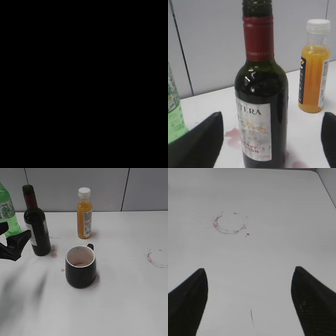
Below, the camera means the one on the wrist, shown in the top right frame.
the red wine located at (x=260, y=83) offset above or below gripper aim (wrist camera) - 0.003 meters up
the red wine located at (x=260, y=83) offset from gripper (L/R) - 0.011 meters left
sensor-to-red wine located at (x=260, y=83) distance - 0.183 meters
